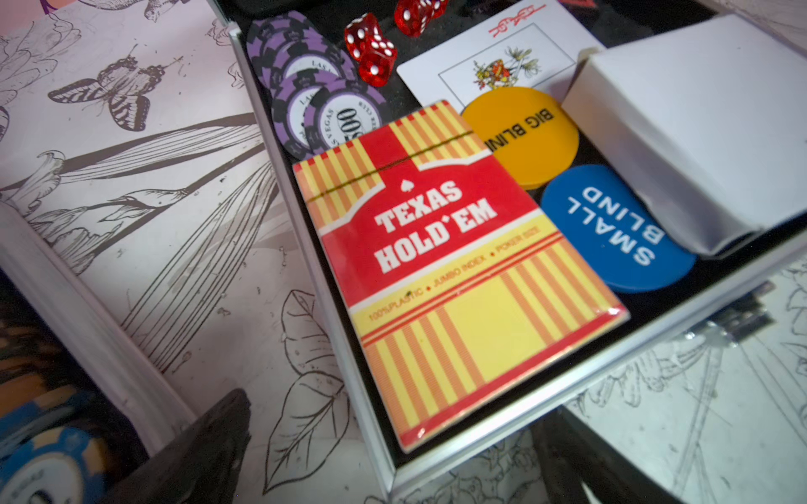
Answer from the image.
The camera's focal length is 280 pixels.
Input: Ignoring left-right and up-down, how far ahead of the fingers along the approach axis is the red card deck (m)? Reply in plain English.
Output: Close to 0.006 m.
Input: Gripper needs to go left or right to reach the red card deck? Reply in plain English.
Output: For the red card deck, it's right.
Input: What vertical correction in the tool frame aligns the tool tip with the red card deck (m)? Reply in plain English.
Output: The red card deck is 0.046 m up.
